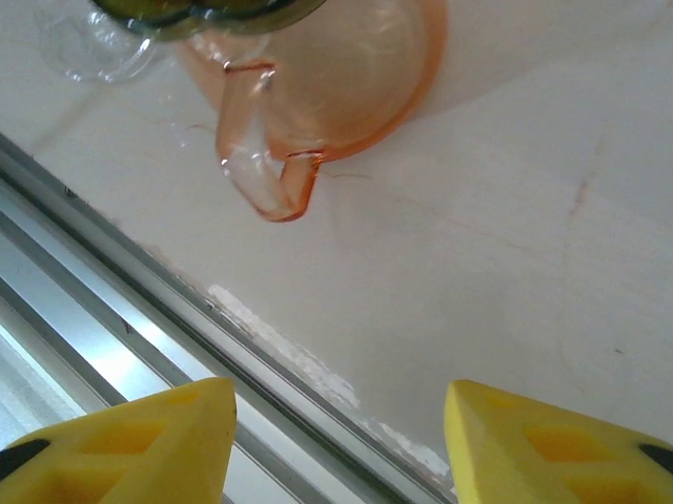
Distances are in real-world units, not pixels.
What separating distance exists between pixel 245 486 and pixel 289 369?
0.05 metres

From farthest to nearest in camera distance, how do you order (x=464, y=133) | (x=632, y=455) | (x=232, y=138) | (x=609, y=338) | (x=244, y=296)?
(x=244, y=296)
(x=464, y=133)
(x=609, y=338)
(x=232, y=138)
(x=632, y=455)

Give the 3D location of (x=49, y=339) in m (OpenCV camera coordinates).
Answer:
(-0.150, 0.046, 0.215)

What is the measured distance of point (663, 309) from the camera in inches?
5.36

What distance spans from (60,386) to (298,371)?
13.1cm

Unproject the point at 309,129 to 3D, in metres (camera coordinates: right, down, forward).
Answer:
(-0.011, -0.053, 0.177)

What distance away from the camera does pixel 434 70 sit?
0.548 feet

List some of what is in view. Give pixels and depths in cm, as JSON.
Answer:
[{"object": "metal rail", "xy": [126, 316], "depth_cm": 20.1}, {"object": "orange cup", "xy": [317, 75], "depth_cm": 18.0}]

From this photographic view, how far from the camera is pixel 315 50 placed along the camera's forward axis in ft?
0.60

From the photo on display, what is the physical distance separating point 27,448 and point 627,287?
0.17 m

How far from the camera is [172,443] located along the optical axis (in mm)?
63

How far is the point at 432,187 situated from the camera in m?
0.16

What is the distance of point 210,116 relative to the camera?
7.85 inches

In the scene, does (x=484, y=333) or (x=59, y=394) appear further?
(x=59, y=394)

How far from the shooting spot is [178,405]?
0.08 m

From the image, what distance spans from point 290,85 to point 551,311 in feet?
0.46

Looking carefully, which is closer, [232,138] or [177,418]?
[177,418]

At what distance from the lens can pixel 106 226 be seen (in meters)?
0.21
